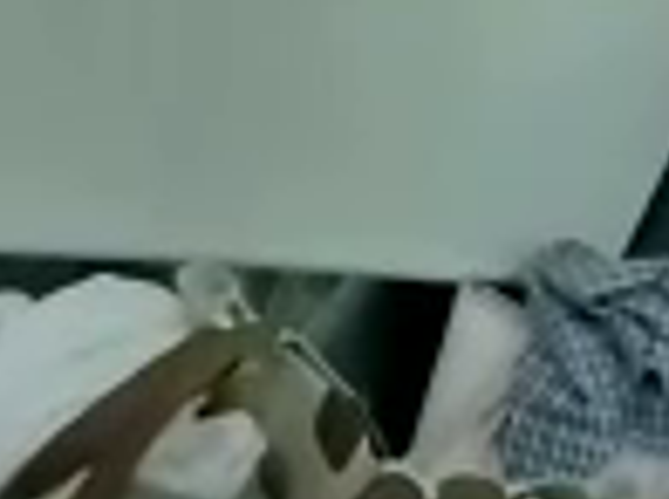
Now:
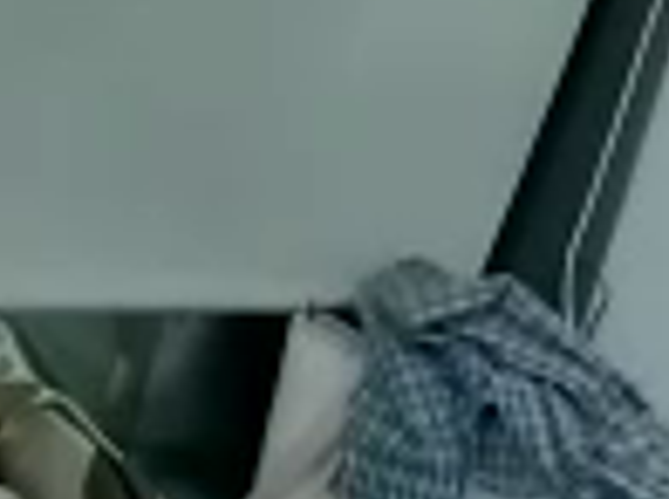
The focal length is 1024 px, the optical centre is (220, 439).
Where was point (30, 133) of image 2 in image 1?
[261, 103]
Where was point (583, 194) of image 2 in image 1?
out of view
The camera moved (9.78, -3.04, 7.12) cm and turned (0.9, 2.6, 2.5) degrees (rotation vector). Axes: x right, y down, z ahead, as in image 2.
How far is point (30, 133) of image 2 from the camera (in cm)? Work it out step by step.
In image 1: (261, 103)
Lens distortion: too large to triangulate
Estimated depth ≈ 57.9 cm
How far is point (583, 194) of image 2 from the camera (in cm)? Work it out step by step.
In image 1: out of view, so can't triangulate
Estimated depth ≈ 73.4 cm
